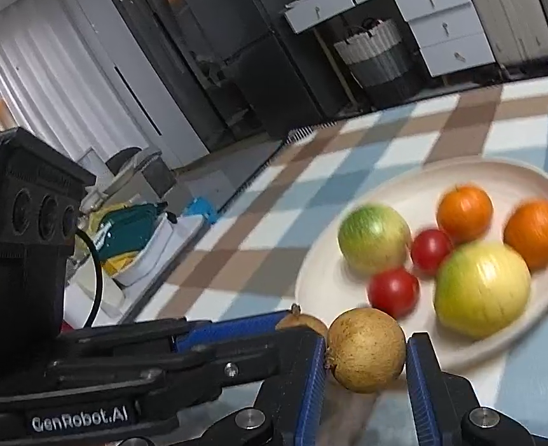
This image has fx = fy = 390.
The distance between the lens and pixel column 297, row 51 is 2.24m.
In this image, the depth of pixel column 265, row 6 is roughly 2.12m.
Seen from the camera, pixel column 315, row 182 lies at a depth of 0.49m.
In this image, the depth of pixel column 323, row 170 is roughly 0.51m.
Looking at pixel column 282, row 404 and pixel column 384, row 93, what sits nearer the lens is pixel column 282, row 404.
